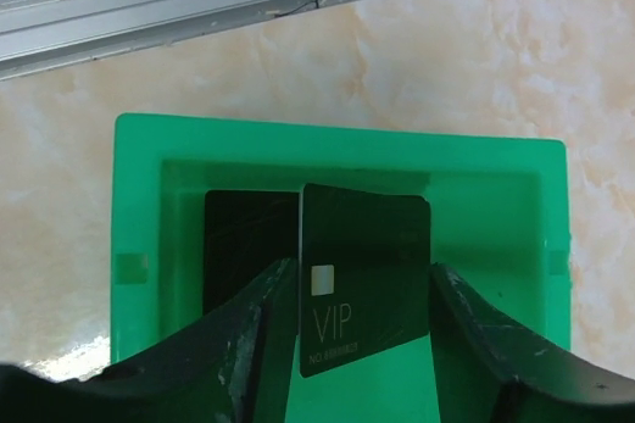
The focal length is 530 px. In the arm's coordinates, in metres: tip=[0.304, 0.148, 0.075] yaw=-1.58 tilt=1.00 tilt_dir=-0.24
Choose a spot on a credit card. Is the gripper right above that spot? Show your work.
Credit card: at (365, 283)
Spot straight below the gripper: (359, 276)
Error right in the picture ≈ 0.002 m
Error up in the picture ≈ -0.002 m
Picture right, in the arm's axes = (cos(yaw), sin(yaw)) = (cos(-1.58), sin(-1.58)) = (-0.009, -1.000)
Picture up, in the arm's axes = (-sin(yaw), cos(yaw)) = (1.000, -0.009)
Move = error right × picture right + error up × picture up = 0.002 × (-0.009, -1.000) + (-0.002) × (1.000, -0.009) = (-0.002, -0.002) m
New position = tip + move = (0.304, 0.148) + (-0.002, -0.002) = (0.302, 0.146) m
Length of the move = √((-0.002)² + (-0.002)²) = 0.003 m
Lined up (within 0.02 m)? 0.003 < 0.02, so yes
